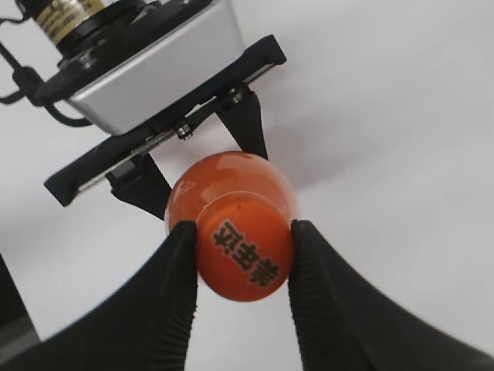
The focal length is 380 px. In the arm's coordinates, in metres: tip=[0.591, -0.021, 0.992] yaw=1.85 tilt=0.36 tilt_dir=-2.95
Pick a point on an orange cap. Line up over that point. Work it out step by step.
Orange cap: at (243, 254)
Spot straight below the gripper: (245, 250)
Error right in the picture ≈ -0.001 m
Error up in the picture ≈ 0.003 m
Picture right, in the arm's axes = (cos(yaw), sin(yaw)) = (cos(1.85), sin(1.85)) = (-0.276, 0.961)
Picture up, in the arm's axes = (-sin(yaw), cos(yaw)) = (-0.961, -0.276)
Move = error right × picture right + error up × picture up = -0.001 × (-0.276, 0.961) + 0.003 × (-0.961, -0.276) = (-0.003, -0.002) m
Target = tip + move = (0.591, -0.021) + (-0.003, -0.002) = (0.588, -0.023) m
Distance to move = √((-0.003)² + (-0.002)²) = 0.004 m
Lined up already (within 0.02 m)? 0.004 < 0.02, so yes
